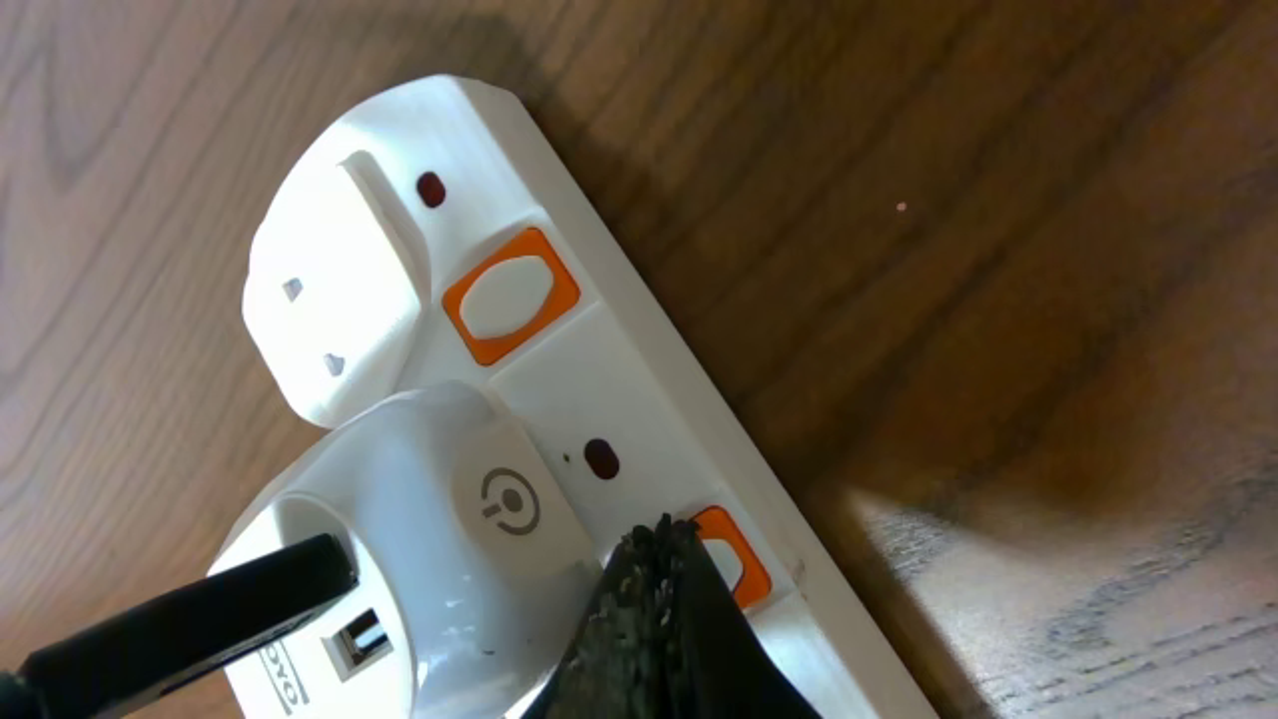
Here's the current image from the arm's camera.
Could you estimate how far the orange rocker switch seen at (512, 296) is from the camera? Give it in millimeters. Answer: approximately 108 mm
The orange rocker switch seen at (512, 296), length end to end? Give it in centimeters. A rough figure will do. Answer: approximately 2 cm
